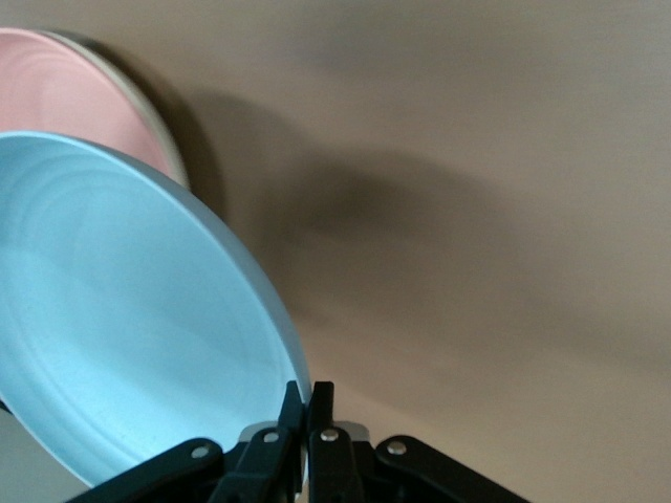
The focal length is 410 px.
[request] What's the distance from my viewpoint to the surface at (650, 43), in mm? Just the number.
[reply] 165
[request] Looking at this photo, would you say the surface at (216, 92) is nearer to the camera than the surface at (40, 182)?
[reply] nope
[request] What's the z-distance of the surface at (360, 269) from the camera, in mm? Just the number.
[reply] 279
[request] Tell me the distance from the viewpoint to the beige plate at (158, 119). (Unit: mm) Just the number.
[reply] 277
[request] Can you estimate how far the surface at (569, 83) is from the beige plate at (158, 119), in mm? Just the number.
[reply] 247
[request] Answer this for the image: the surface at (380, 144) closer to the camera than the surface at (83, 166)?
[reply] nope
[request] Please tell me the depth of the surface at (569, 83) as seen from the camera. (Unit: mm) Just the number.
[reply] 181
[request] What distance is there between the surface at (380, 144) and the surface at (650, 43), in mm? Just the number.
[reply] 126
